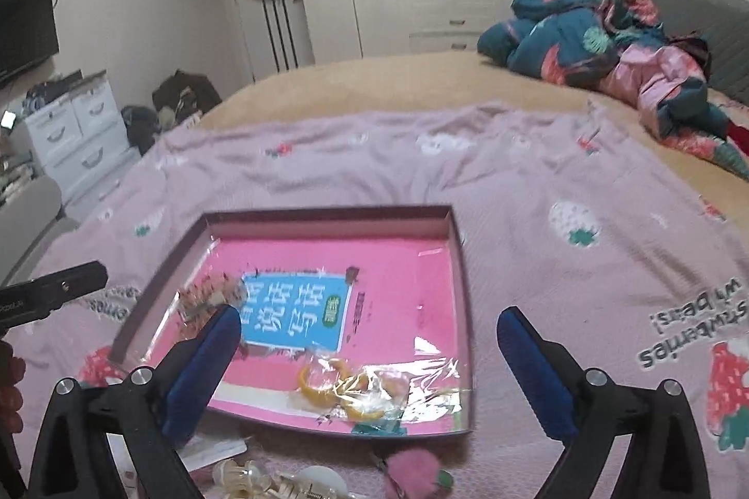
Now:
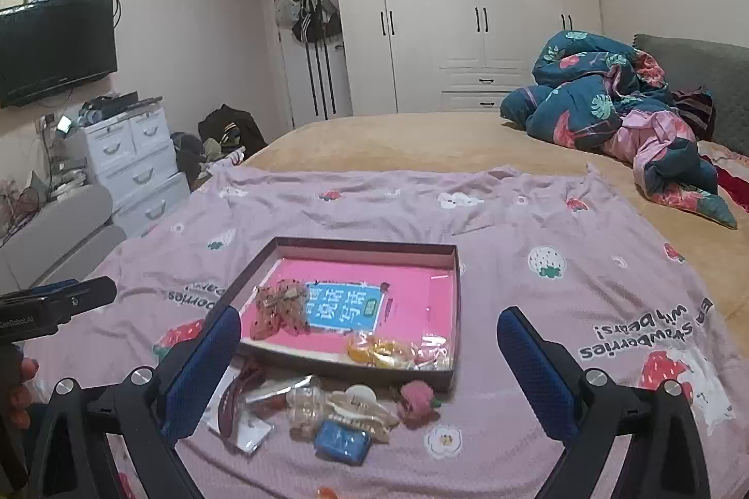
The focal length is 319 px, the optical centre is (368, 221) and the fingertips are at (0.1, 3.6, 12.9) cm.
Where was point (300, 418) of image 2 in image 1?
out of view
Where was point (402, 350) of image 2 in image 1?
[384, 384]
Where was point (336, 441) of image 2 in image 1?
out of view
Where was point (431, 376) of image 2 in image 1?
[434, 439]
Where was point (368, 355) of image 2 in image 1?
[332, 397]
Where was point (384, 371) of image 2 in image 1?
[357, 439]
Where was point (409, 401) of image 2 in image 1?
[402, 488]
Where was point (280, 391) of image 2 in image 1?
[206, 459]
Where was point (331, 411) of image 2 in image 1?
out of view
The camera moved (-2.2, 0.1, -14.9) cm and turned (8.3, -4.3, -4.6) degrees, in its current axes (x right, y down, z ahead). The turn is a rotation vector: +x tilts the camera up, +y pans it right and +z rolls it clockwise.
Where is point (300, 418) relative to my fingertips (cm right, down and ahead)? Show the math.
Same point in image 1: out of view, so can't triangulate
Estimated depth ≈ 24.4 cm
Right of the camera ≈ -6.2 cm
Down from the camera ≈ 17.9 cm
Offset = (right, down, depth) − fingertips = (-6.2, 17.9, 24.4) − (0.1, 3.6, 12.9) = (-6.3, 14.3, 11.5) cm
If I closed now, would that point be between the fingertips? no
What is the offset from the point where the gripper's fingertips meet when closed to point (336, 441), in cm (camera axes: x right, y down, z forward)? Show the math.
Same point in image 1: out of view, so can't triangulate
Estimated depth ≈ 22.6 cm
Right of the camera ≈ -2.8 cm
Down from the camera ≈ 19.0 cm
Offset = (right, down, depth) − fingertips = (-2.8, 19.0, 22.6) − (0.1, 3.6, 12.9) = (-2.9, 15.4, 9.7) cm
If I closed now, would that point be between the fingertips? no
